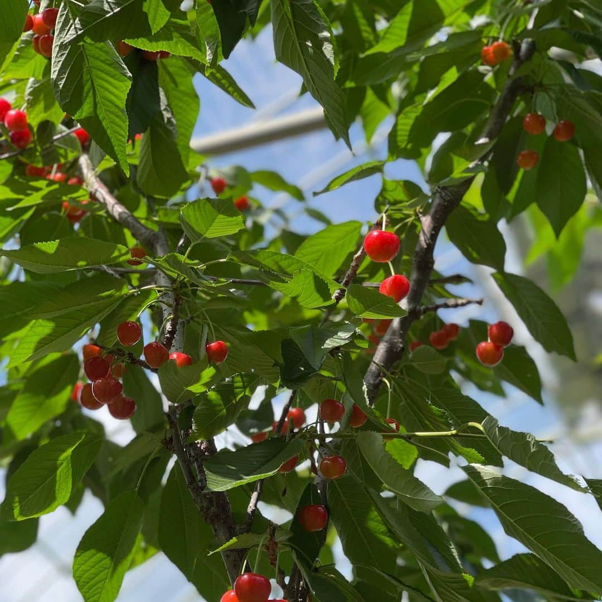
Q: Which of the brown branch at <433, 229> or the green leaf at <91, 87> is the shorter distance from the camera?
A: green leaf
Q: is the point at <25, 257> further away than 40 cm from cam
Yes or no?
A: yes
Q: Tell me the distance between the camera and the red cherry at <381, 246>. I need it in cm. Leave out the unit.
A: 77.9
Q: how far away is the point at <118, 299> from the camera in this shot
I need it in cm. Leave out the unit.
A: 74.0
Q: Quick one: depth of the point at <13, 20>, in cm? Leave out the unit.
A: 68.3
Q: How far off is the point at <49, 390> from whoever took this picture, in cm? Leave out the unit.
A: 97.6
